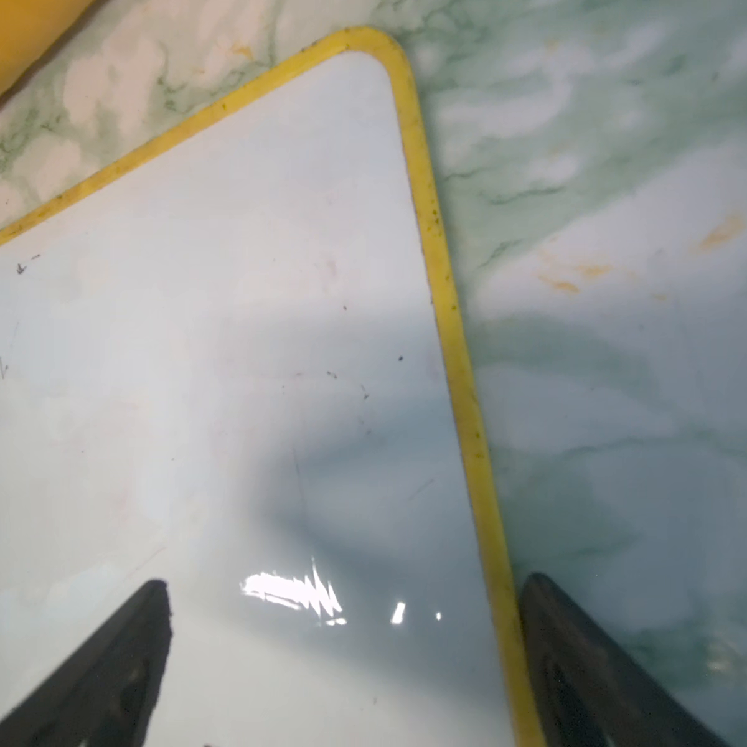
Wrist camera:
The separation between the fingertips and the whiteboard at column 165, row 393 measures 86 millimeters.
